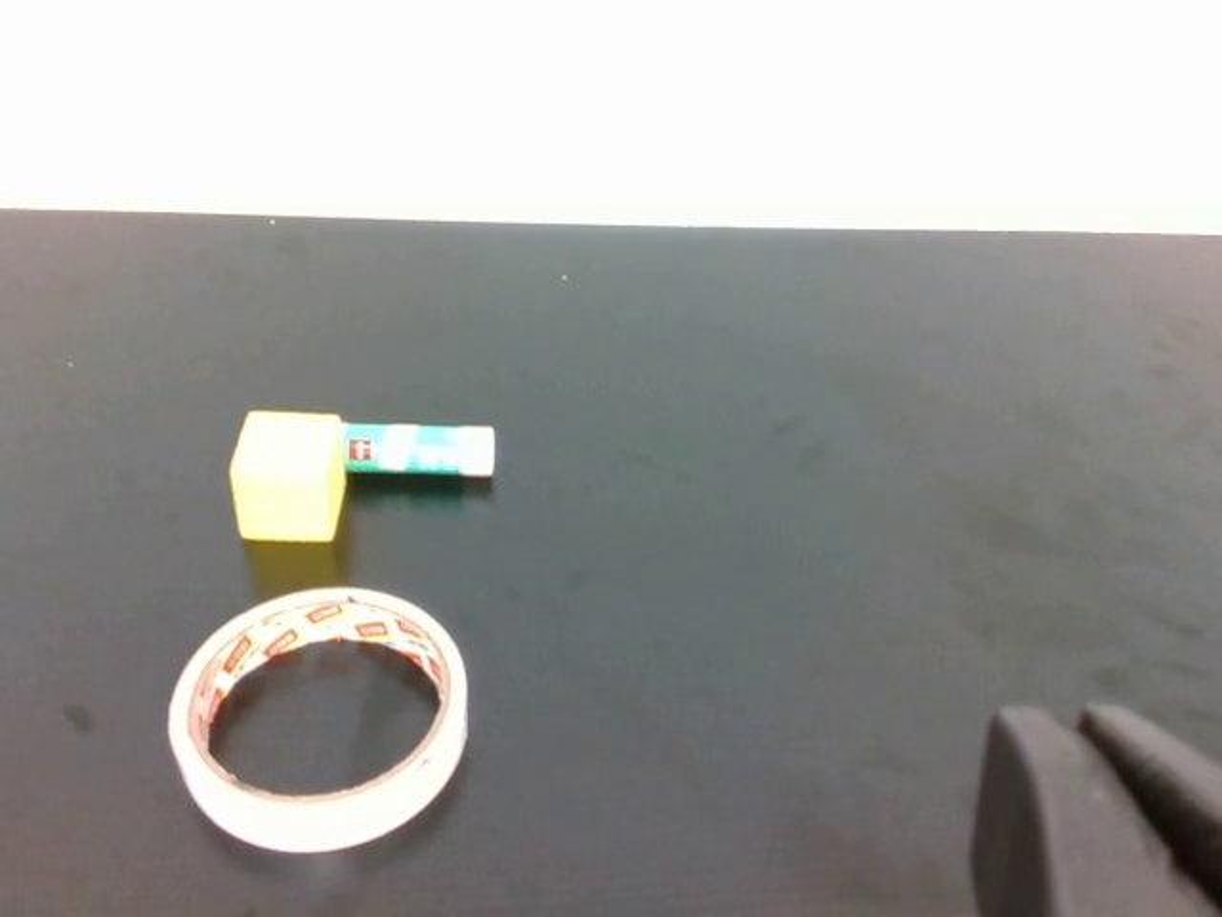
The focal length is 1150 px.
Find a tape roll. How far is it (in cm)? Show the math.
Location: (337, 820)
Endpoints: (168, 720), (466, 720)
Apparent size = 466 - 168 = 298 px
Real size: about 9.7 cm
Distance from the camera = focal length * real size / apparent size = 1150 * 9.7 / 298 = 37.4 cm
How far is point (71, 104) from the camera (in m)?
0.66
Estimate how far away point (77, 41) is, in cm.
63.8
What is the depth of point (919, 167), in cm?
71.5
